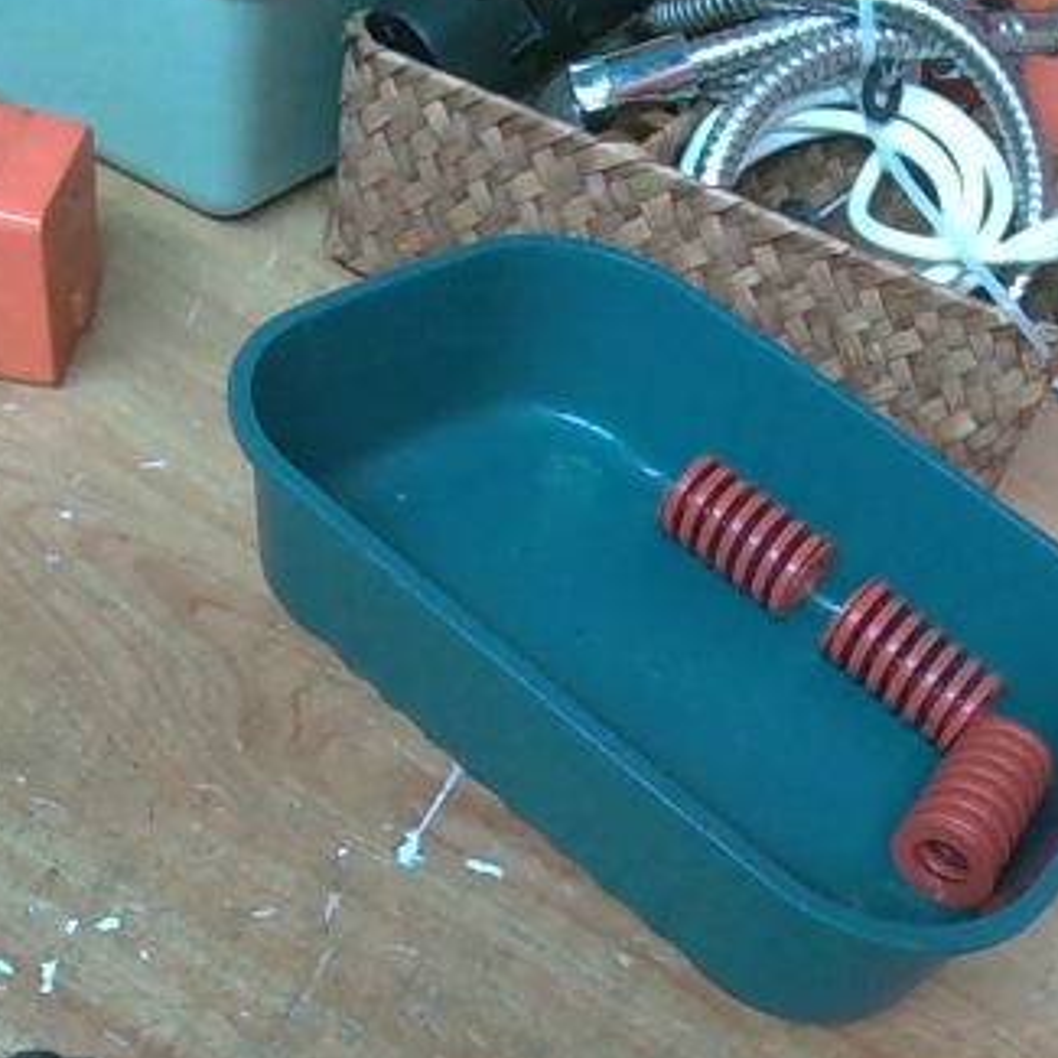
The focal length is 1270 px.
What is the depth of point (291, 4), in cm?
40.3
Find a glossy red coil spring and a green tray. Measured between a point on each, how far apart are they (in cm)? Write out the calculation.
Glossy red coil spring: pixel (724, 522), depth ~ 39.5 cm
Green tray: pixel (470, 424), depth ~ 41.1 cm
Offset in the image plane ~ 8.9 cm
Depth offset = 41.1 - 39.5 = 1.6 cm
Total distance = sqrt(offset in the image plane**2 + depth offset**2) = sqrt(8.9**2 + 1.6**2) = 9.0 cm
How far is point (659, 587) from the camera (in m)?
0.396
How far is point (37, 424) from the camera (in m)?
0.370
